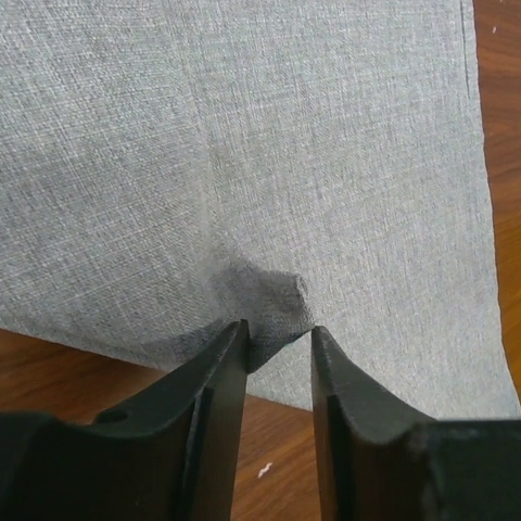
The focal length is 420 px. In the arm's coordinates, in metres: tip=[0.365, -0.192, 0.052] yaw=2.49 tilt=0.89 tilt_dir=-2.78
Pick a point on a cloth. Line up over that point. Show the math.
Cloth: pixel (173, 168)
Spot straight below the gripper: (238, 314)
Error right in the image ≈ -0.027 m
Error up in the image ≈ 0.057 m
Image right, in the arm's axes = (cos(yaw), sin(yaw)) = (cos(2.49), sin(2.49)) = (-0.795, 0.606)
Image up, in the arm's axes = (-sin(yaw), cos(yaw)) = (-0.606, -0.795)
Move = error right · image right + error up · image up = -0.027 · (-0.795, 0.606) + 0.057 · (-0.606, -0.795) = (-0.013, -0.062) m
New position = tip + move = (0.365, -0.192) + (-0.013, -0.062) = (0.352, -0.254) m
Length of the move = √((-0.013)² + (-0.062)²) = 0.063 m
Lined up to begin with (within 0.02 m)? 0.063 ≥ 0.02, so no
